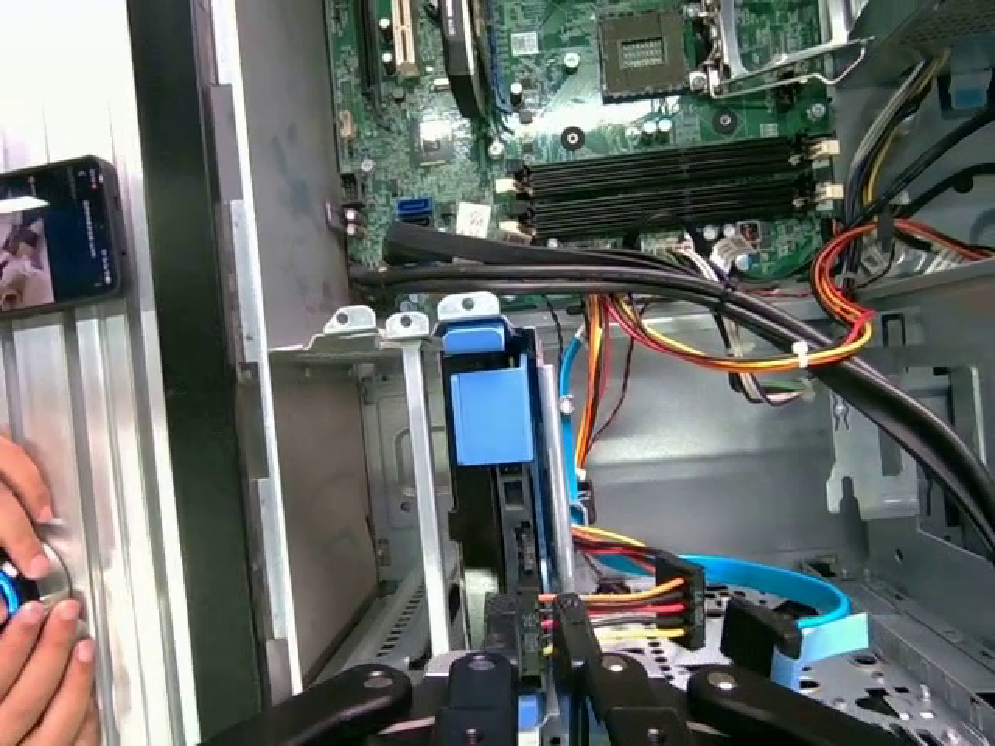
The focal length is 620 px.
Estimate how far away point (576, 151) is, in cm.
30.7
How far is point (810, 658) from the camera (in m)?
0.132
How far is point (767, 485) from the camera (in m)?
0.319
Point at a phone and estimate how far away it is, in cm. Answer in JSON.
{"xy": [59, 209], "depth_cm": 33.6}
